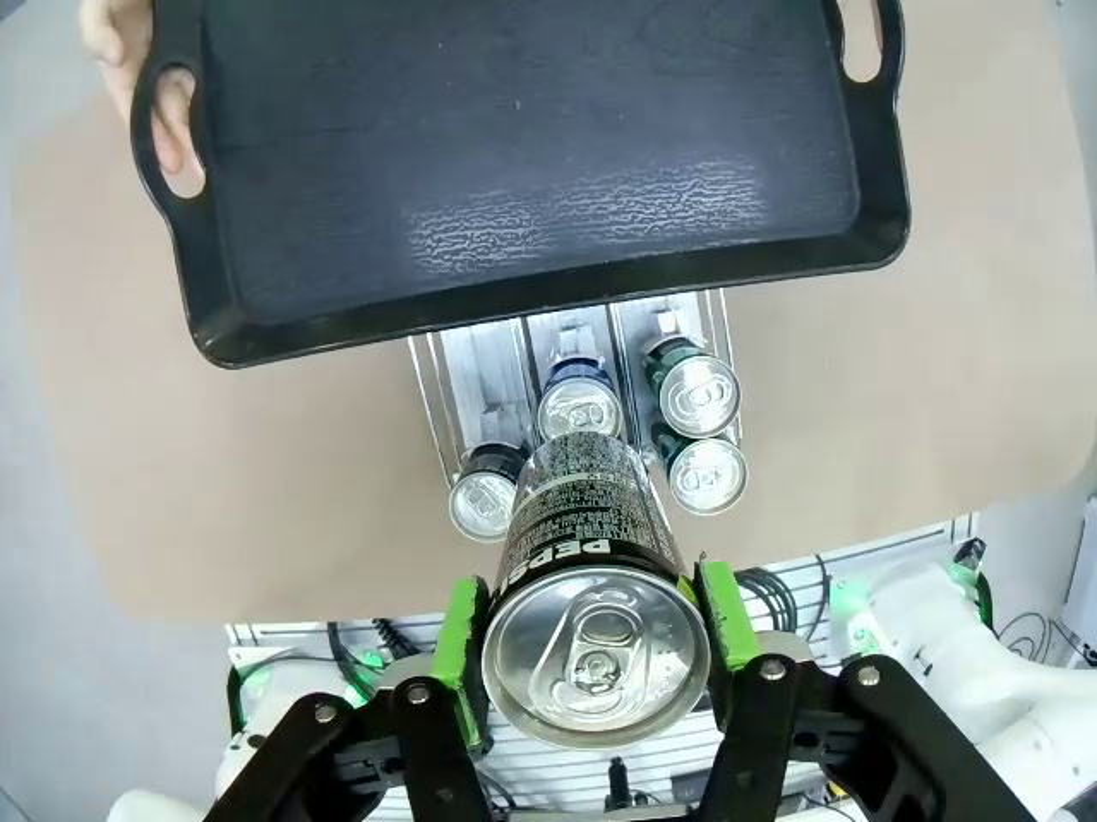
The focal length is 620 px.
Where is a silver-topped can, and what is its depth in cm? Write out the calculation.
Location: (707, 470)
Edges: (686, 509), (703, 441)
Size in pixels = sqrt((703 - 686)**2 + (509 - 441)**2) = 70 px
Real size ~ 4.6 cm
Distance from the camera = focal length * real size / size in pixels = 620 * 4.6 / 70 = 40.7 cm
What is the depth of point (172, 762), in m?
1.834
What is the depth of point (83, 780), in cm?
198.1
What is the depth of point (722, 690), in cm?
11.1
